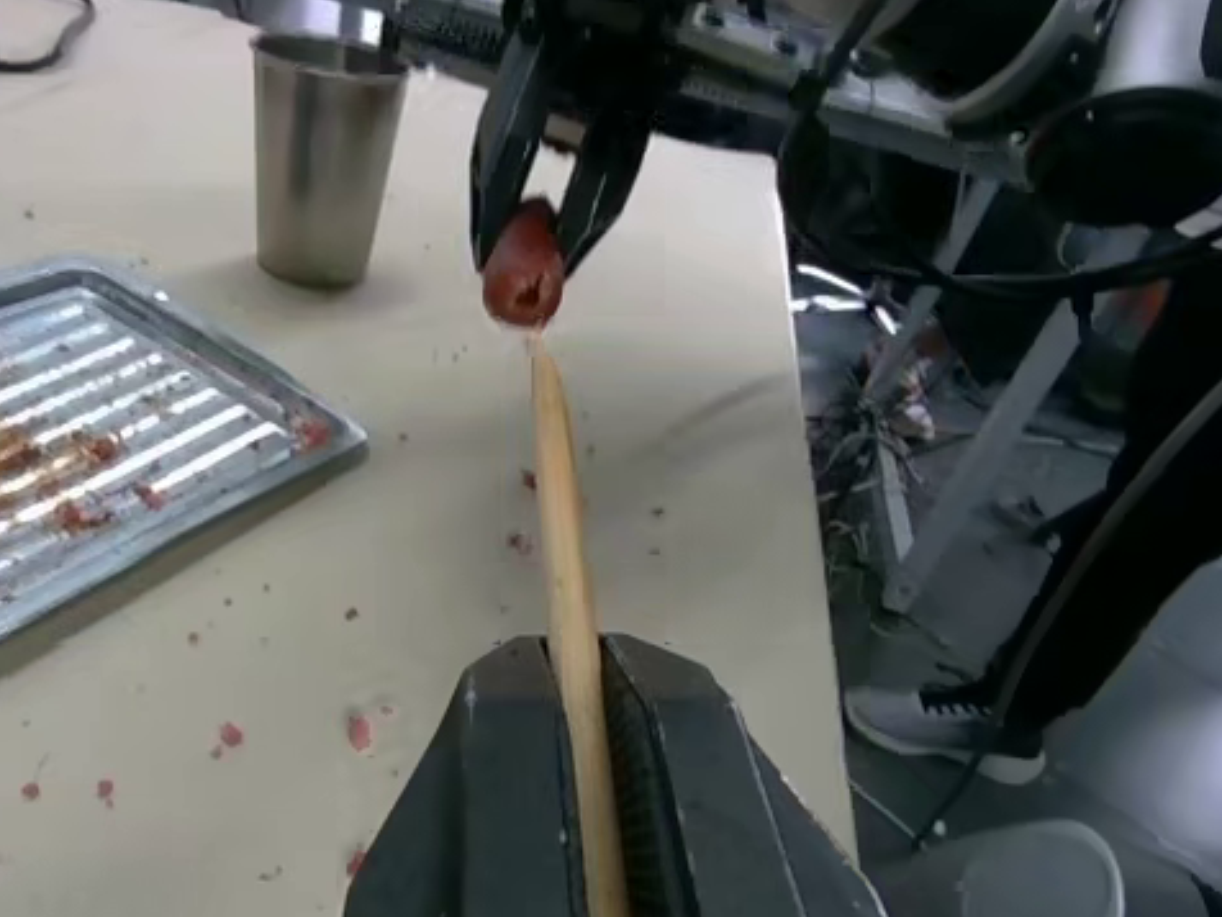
sausage (x, y): <522, 273>
the small round silvery-grey cup longest dimension: 99 mm
skewer (x, y): <563, 566>
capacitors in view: No
